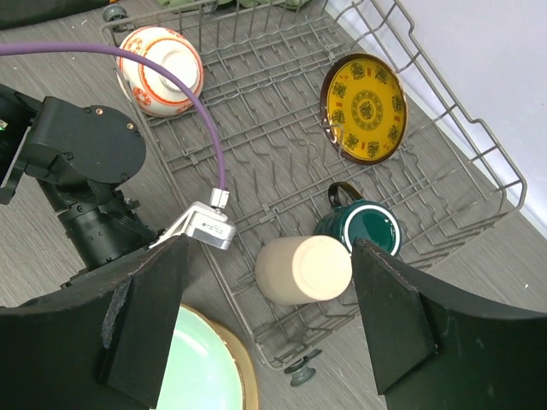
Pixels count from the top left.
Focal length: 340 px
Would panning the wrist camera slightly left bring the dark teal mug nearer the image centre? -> no
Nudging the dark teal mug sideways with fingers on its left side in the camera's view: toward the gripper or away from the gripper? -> away from the gripper
